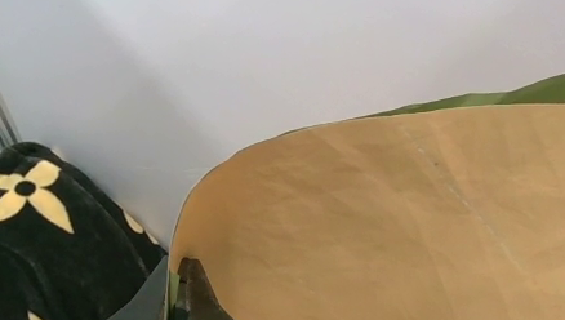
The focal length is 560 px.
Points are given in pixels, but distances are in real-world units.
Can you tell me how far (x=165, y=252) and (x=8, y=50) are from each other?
1.314ft

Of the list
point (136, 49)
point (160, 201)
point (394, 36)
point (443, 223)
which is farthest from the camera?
point (160, 201)

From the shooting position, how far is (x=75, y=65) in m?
0.773

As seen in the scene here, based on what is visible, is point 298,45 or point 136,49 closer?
point 298,45

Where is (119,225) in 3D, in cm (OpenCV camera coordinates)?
(-25.5, 10.2, 83.6)

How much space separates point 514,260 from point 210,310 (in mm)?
165

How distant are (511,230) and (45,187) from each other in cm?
70.7

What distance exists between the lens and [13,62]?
80.9cm

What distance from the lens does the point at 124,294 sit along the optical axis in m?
0.779

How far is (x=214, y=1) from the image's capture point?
0.655m

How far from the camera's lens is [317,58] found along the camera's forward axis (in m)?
0.652

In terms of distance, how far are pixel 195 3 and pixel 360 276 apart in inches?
20.65

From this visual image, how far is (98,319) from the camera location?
0.737 meters

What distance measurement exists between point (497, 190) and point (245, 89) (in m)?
0.502

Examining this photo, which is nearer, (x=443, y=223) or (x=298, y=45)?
(x=443, y=223)

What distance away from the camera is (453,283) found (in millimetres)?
224

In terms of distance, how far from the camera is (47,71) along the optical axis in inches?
31.42

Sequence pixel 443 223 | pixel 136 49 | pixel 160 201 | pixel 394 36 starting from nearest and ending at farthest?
pixel 443 223, pixel 394 36, pixel 136 49, pixel 160 201

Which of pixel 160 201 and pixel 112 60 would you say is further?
pixel 160 201

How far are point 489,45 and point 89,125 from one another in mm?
559

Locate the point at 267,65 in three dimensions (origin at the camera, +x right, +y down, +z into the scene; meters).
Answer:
(-0.020, -0.112, 0.675)

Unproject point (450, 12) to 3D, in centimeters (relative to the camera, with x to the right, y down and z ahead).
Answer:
(16.2, -14.3, 58.2)

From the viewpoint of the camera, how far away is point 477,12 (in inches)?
22.63
